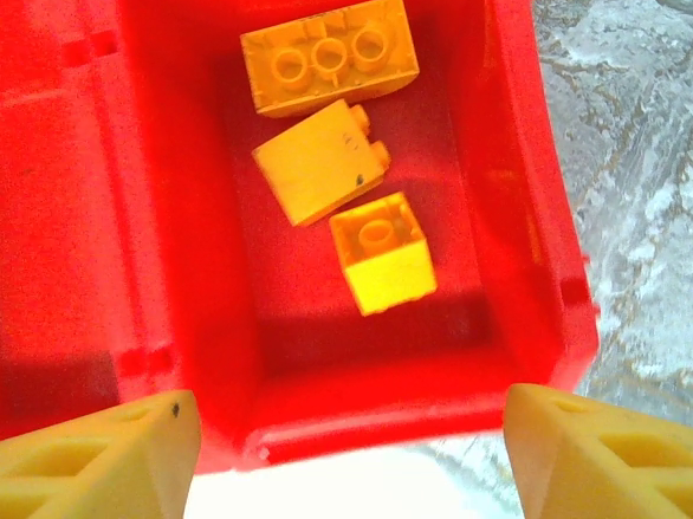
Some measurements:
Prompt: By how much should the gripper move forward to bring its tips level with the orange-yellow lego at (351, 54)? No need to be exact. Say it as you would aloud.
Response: twelve centimetres

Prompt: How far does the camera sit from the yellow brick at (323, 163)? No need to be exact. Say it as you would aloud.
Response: seventeen centimetres

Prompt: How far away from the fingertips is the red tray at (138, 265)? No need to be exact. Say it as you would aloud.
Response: seven centimetres

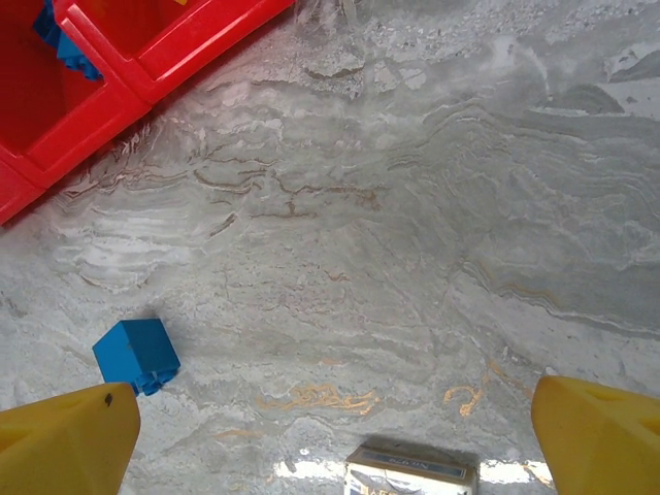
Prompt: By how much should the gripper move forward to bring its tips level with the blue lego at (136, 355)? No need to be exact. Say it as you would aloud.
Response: twelve centimetres

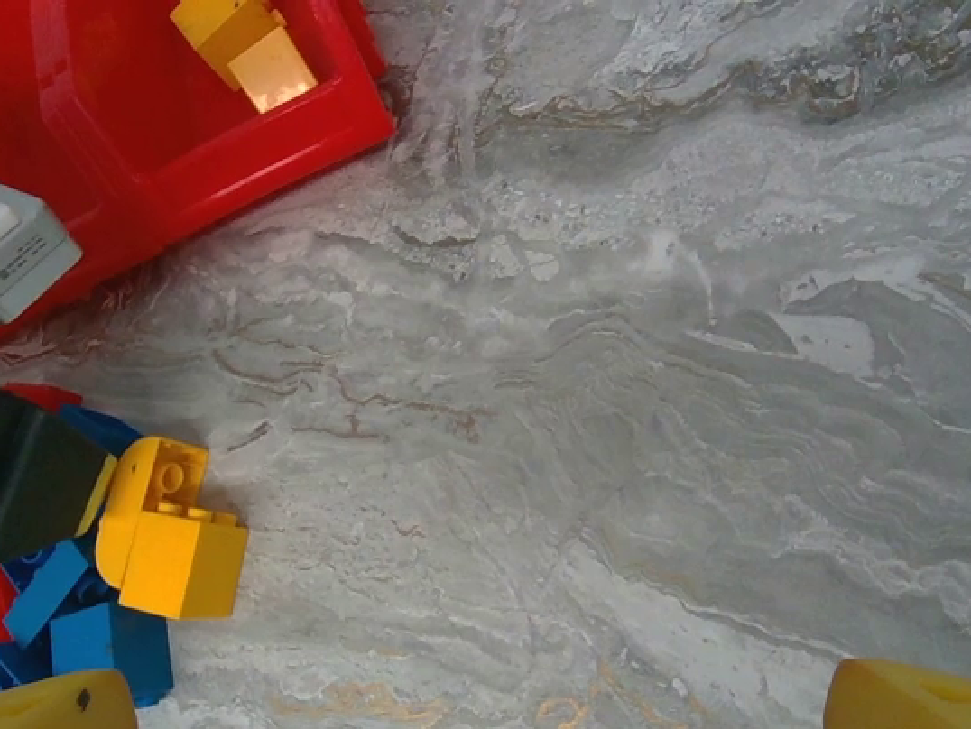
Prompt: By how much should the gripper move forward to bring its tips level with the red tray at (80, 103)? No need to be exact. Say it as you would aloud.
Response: twenty-four centimetres

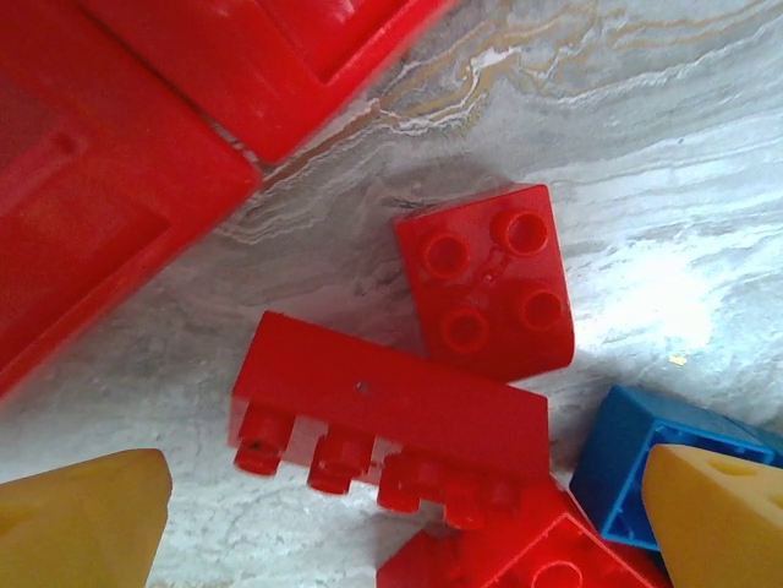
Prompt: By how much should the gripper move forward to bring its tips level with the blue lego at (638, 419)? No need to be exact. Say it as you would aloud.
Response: two centimetres

